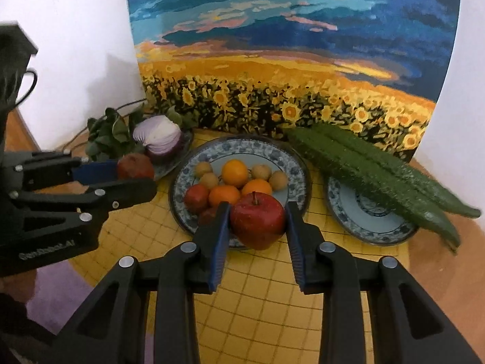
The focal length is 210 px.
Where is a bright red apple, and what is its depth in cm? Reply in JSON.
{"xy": [258, 217], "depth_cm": 10.0}
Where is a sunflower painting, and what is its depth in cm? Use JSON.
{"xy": [263, 29], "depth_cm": 23.0}
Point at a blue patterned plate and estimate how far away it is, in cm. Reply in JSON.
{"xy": [360, 216], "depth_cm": 22.3}
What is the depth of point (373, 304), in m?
0.055
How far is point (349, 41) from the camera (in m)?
0.210
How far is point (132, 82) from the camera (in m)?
0.388
